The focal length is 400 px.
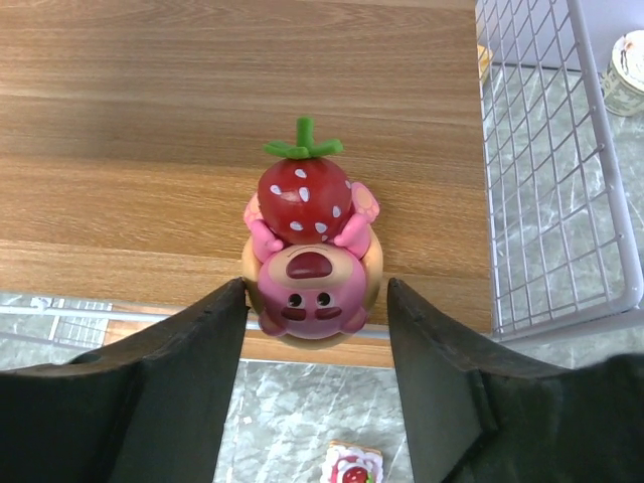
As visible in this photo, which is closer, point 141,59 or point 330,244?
point 330,244

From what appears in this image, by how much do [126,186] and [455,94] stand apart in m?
0.163

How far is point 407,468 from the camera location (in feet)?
1.190

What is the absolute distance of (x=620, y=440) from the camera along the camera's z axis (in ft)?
0.111

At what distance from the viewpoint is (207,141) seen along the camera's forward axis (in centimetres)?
18.7

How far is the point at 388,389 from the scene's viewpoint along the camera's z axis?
385mm

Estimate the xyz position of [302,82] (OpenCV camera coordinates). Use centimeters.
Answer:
(-1.4, -7.9, 19.9)

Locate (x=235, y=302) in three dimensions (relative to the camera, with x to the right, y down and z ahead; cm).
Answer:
(-3.1, 2.1, 13.0)

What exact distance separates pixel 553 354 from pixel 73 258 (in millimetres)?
421

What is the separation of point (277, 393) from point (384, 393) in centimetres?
10.5

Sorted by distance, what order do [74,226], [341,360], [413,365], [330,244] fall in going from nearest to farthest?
[413,365] → [330,244] → [74,226] → [341,360]

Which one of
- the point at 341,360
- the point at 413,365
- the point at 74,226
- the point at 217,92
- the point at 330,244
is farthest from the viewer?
the point at 341,360

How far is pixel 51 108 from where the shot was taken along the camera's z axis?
0.641ft

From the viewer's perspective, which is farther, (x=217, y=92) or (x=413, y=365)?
(x=217, y=92)

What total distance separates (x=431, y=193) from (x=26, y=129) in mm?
197

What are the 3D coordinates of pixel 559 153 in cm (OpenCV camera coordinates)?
(27.9, -10.4, 47.5)

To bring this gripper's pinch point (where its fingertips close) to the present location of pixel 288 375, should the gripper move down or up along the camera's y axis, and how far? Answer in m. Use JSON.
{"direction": "down", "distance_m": 0.116}

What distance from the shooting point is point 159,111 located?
0.636 ft

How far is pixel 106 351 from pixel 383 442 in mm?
348

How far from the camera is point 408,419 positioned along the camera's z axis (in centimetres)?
10.6

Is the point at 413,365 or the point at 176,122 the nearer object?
the point at 413,365

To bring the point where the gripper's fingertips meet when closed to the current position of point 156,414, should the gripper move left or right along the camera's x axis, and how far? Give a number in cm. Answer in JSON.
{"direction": "left", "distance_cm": 2.7}

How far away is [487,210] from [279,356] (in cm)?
27.3

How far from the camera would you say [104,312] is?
0.558 feet

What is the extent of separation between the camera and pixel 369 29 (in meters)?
0.210

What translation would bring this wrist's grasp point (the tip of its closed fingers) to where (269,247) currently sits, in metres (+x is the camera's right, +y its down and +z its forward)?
(-0.015, -0.016, -0.018)

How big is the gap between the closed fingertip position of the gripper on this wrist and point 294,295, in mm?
22
